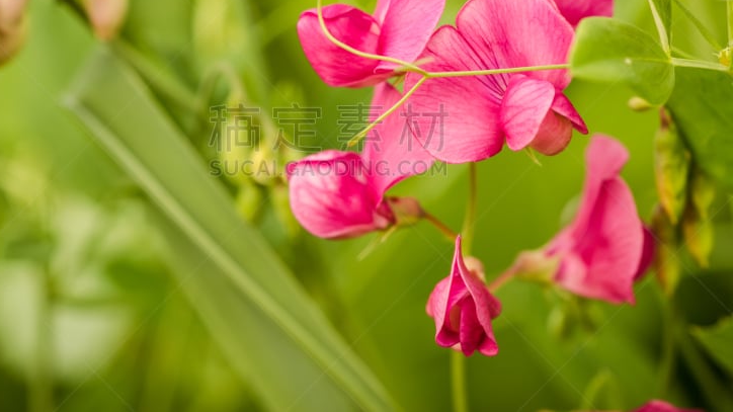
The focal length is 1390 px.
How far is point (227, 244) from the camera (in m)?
0.190
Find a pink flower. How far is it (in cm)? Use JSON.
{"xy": [496, 96], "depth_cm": 16.0}
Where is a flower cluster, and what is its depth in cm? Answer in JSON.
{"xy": [475, 115], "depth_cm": 15.7}
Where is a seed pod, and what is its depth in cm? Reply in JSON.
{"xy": [670, 167], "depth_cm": 16.8}
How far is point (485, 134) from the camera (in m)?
0.156
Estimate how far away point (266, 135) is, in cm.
19.9
